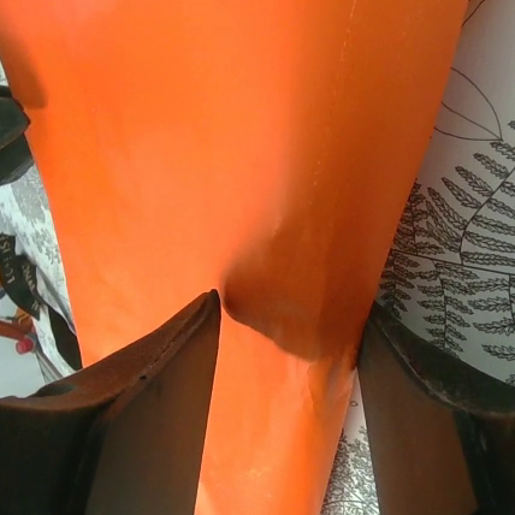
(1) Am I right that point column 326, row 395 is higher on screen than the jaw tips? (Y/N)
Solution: N
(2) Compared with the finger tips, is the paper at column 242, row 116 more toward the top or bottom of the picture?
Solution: top
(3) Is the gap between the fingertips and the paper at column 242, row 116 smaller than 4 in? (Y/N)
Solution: Y
